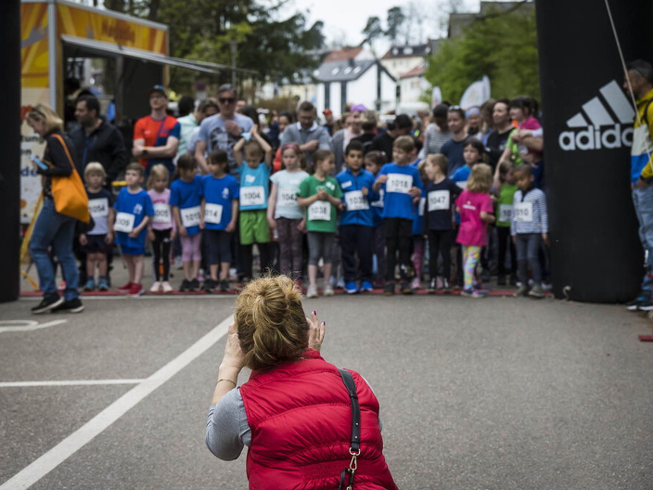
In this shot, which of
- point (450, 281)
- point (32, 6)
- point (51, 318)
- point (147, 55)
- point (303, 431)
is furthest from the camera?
point (147, 55)

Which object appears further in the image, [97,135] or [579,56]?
[97,135]

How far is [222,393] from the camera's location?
3.59 metres

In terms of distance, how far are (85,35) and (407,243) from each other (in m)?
8.49

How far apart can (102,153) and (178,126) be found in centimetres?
154

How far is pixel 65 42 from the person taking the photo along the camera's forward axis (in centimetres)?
1794

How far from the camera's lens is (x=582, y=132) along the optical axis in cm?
1145

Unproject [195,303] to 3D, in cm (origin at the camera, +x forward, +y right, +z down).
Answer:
(1221, -149, 66)

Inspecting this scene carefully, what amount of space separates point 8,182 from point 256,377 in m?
9.54

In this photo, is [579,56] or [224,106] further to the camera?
[224,106]

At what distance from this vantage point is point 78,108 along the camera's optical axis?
552 inches

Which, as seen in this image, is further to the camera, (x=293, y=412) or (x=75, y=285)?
(x=75, y=285)

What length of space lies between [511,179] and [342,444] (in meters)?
10.1

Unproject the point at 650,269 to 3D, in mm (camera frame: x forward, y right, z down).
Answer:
(10335, 3089, 234)

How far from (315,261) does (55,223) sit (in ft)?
10.1

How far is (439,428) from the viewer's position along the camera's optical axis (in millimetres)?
6260

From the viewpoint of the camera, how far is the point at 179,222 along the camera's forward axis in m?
13.3

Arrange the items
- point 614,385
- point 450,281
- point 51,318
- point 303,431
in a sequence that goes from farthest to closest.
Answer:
point 450,281 → point 51,318 → point 614,385 → point 303,431

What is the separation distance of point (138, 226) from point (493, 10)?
543 inches

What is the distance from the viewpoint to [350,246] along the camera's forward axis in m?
13.1

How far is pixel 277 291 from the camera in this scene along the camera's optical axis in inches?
135

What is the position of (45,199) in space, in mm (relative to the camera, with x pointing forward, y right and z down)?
(11317, -2952, -483)

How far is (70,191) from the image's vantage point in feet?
36.5
